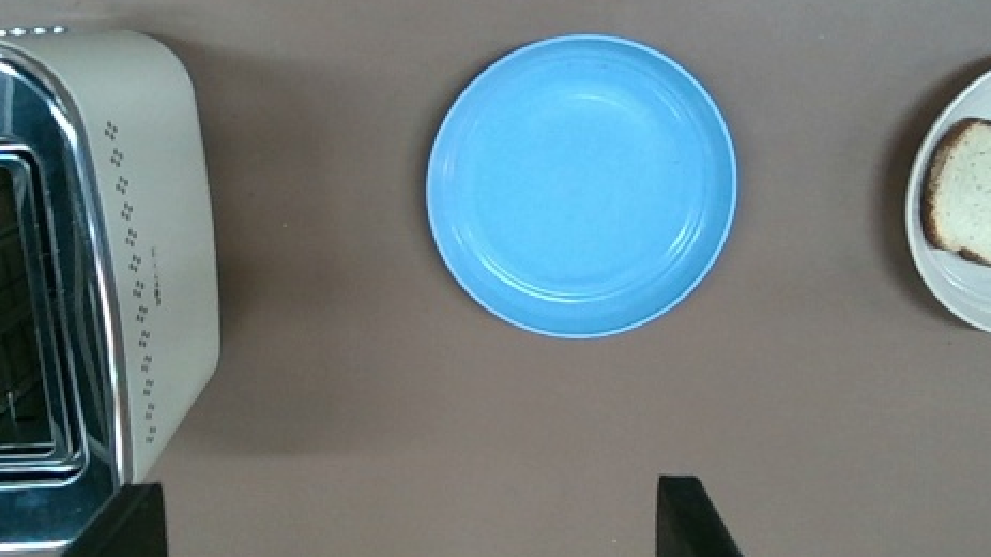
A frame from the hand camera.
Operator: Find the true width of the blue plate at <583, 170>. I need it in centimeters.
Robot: 19.8 centimeters
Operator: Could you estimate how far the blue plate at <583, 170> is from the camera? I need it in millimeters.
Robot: 542 millimeters
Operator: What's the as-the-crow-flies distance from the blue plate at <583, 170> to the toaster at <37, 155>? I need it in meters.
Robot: 0.320 meters
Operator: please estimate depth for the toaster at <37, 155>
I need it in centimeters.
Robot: 35.6 centimeters
